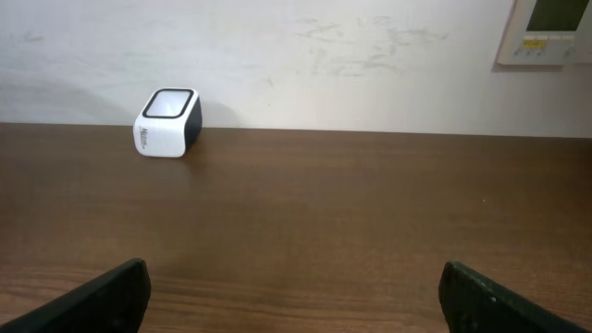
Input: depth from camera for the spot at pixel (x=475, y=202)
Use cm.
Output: 41.6
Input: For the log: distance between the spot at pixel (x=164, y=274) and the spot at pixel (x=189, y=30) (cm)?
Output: 44.1
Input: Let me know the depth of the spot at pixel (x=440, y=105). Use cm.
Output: 59.3
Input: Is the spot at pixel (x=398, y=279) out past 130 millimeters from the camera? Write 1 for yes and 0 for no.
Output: 1
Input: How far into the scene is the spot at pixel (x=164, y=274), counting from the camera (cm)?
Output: 30.3
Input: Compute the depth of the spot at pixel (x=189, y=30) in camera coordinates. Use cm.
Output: 55.0
